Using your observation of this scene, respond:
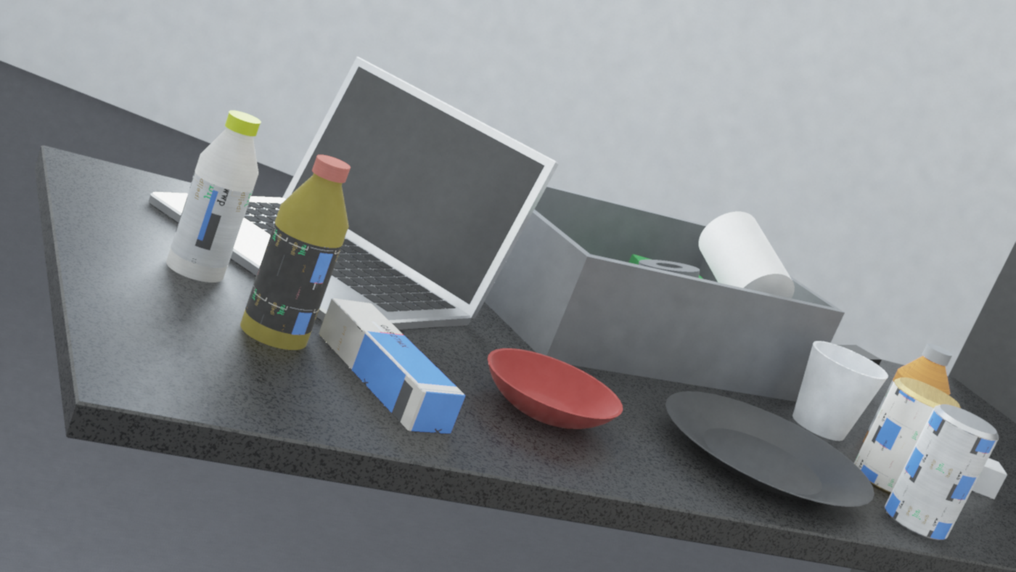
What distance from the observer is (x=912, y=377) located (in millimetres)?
1541

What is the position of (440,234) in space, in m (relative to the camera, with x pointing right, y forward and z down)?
(-0.073, 1.486, -0.056)

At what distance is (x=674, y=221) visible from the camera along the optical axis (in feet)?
5.81

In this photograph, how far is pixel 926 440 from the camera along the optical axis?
1353 mm

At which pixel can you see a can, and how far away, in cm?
(898, 430), 143.2 cm

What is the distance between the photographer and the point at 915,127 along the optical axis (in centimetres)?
430.2

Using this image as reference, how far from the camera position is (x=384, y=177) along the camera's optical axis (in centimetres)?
153.5

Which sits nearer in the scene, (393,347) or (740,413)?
(393,347)

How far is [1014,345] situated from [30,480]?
152.2 cm

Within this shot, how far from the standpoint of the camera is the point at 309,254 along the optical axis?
1.18 m

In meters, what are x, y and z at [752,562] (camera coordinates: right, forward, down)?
(0.524, 2.976, 0.592)

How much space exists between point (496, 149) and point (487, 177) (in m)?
0.03

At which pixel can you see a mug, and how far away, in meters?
(744, 255), 1.592 meters

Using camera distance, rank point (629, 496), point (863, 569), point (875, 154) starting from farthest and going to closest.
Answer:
1. point (875, 154)
2. point (863, 569)
3. point (629, 496)

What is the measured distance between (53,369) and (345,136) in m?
1.28

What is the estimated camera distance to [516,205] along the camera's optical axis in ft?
4.75

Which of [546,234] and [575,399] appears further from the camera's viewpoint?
[546,234]

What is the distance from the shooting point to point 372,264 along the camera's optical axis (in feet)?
4.87

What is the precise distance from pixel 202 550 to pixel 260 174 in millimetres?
2335
